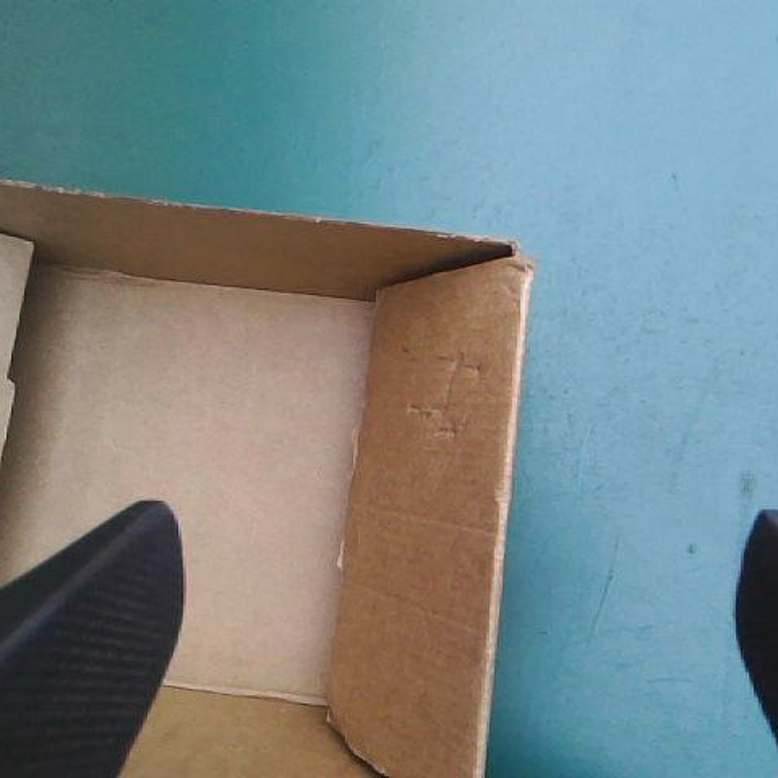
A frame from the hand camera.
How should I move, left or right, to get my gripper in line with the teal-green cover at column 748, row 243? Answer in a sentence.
To center on the teal-green cover at column 748, row 243, the arm must translate right.
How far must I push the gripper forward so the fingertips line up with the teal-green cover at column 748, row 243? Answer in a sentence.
Along the tool axis, the teal-green cover at column 748, row 243 sits beyond the tool tip by 26 centimetres.
